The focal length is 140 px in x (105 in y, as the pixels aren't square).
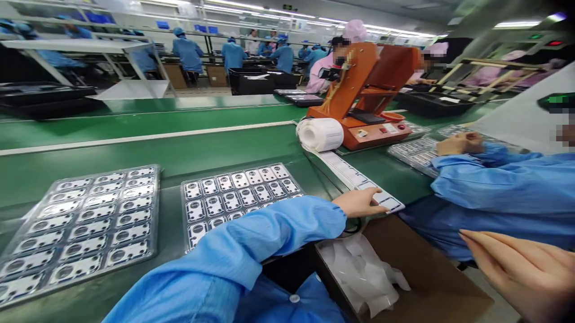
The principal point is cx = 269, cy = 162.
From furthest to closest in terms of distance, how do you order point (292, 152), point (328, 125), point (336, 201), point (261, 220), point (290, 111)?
point (290, 111) > point (292, 152) > point (328, 125) > point (336, 201) > point (261, 220)

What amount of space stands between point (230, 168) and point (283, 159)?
0.200 meters

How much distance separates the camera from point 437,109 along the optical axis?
1.431 meters

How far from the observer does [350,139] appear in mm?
558

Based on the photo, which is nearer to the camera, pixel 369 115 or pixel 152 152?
pixel 369 115

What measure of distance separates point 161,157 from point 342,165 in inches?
33.02

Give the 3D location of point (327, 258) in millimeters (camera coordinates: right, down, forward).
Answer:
(268, 586, 660)

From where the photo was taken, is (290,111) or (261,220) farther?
(290,111)

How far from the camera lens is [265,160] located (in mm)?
538

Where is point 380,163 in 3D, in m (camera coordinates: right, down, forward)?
(0.467, 0.004, 0.598)

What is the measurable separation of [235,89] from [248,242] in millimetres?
2373

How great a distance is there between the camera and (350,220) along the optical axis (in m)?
0.382

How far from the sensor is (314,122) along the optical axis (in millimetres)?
528

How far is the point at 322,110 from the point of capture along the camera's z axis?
0.660 m

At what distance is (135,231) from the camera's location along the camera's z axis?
0.306m

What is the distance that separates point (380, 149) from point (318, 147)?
1.035 feet

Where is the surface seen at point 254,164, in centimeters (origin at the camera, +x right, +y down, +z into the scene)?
(-5.3, 0.7, 50.6)

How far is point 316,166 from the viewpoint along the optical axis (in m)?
0.530

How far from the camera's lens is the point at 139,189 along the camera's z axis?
382mm

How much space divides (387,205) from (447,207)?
1.401 feet

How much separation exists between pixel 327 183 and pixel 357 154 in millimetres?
249

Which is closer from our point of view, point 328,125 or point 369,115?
point 328,125

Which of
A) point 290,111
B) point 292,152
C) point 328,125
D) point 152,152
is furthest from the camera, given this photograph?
point 290,111
